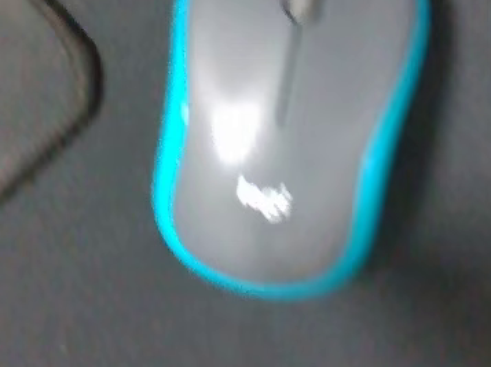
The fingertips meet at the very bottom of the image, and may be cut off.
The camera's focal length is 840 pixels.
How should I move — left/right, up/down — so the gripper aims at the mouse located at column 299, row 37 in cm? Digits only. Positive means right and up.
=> (+0.7, +2.4)
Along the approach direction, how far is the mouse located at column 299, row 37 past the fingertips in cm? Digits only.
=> 8.6
